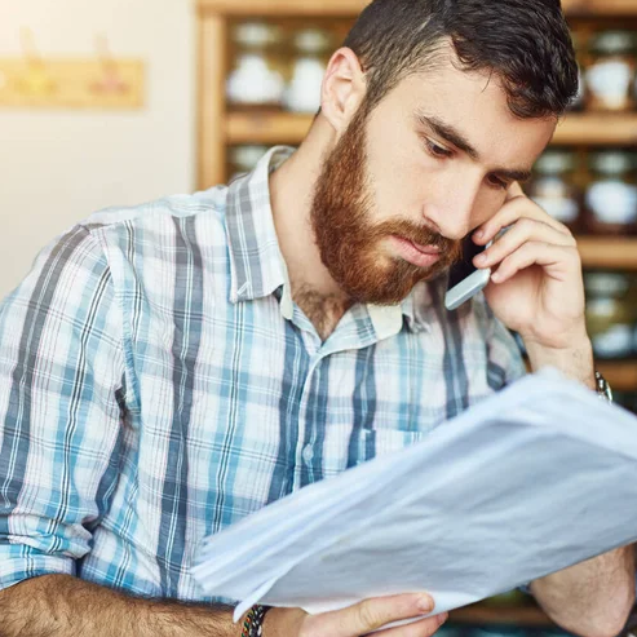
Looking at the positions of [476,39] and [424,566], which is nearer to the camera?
[424,566]

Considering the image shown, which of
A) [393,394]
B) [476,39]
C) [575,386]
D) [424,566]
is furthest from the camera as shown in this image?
[393,394]

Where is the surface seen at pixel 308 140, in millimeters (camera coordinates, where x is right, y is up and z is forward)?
(-13, 217, 1114)

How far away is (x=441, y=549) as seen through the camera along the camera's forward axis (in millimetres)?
642

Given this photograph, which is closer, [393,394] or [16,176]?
[393,394]

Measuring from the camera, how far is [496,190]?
1.03m

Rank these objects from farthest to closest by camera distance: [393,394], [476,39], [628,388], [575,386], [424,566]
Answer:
[628,388], [393,394], [476,39], [424,566], [575,386]

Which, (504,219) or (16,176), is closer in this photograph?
(504,219)

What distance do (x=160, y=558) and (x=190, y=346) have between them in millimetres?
229

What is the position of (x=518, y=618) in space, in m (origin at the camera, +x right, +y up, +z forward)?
(0.43, -0.65, 1.94)

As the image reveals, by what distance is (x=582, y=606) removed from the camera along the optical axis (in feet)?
3.50

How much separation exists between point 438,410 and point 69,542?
0.47m

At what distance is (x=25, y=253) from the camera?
2.23m

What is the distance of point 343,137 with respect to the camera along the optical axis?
1.04 meters

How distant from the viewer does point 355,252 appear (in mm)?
1000

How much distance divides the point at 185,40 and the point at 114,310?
1405mm

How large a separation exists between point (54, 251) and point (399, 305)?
0.41m

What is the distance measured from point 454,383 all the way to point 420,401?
0.06 m

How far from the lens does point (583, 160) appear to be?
221 cm

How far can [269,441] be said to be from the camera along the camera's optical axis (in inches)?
39.9

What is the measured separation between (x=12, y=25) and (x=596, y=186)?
1.41 meters

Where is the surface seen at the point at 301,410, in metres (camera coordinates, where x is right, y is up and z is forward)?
(-0.02, -0.10, 1.04)

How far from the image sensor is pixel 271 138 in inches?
78.4
